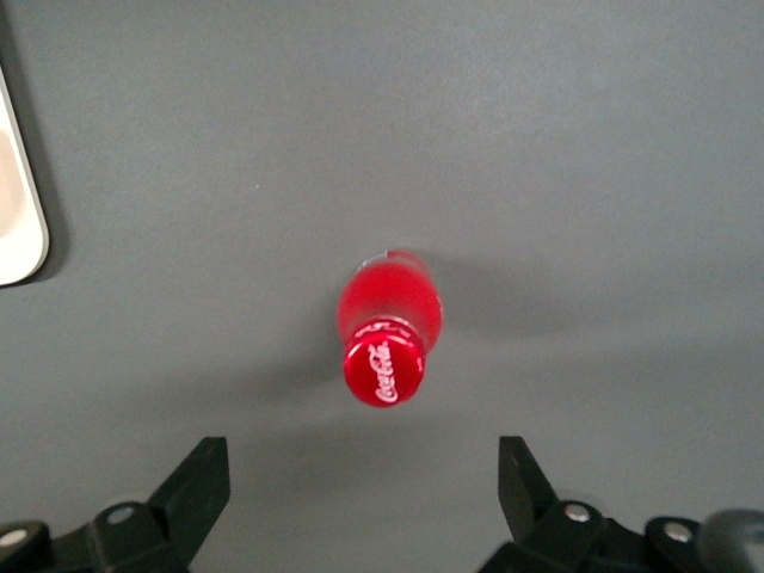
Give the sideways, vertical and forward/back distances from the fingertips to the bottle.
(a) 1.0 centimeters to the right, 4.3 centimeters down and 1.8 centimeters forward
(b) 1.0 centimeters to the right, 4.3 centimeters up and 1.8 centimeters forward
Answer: b
